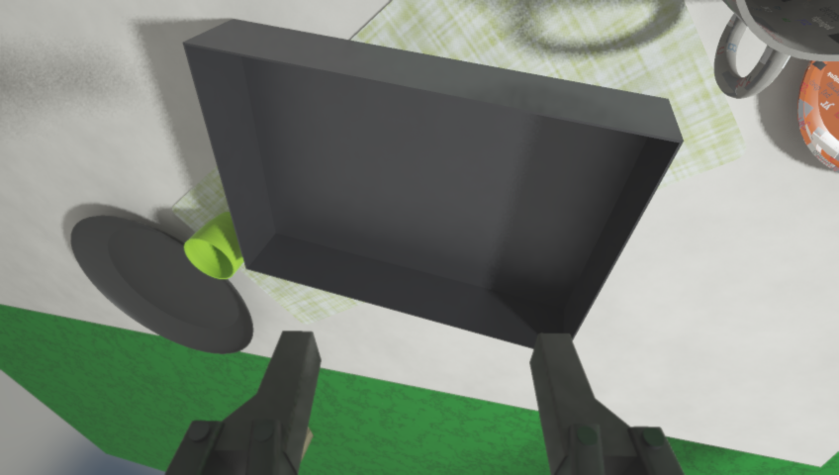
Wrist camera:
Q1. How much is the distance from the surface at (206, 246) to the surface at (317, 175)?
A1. About 18.0 centimetres

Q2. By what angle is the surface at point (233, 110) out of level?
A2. About 90 deg

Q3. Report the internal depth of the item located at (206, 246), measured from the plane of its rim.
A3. About 4.6 centimetres

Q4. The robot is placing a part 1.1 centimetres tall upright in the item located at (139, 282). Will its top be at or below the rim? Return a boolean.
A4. True

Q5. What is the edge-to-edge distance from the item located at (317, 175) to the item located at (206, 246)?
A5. About 2.1 centimetres

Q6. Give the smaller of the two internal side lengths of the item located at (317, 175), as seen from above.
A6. About 22.3 centimetres

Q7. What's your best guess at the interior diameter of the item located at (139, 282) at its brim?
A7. About 26.9 centimetres

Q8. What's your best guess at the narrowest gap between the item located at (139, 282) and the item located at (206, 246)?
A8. About 3.1 centimetres

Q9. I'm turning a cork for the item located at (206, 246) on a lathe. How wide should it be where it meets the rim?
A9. About 5.6 centimetres

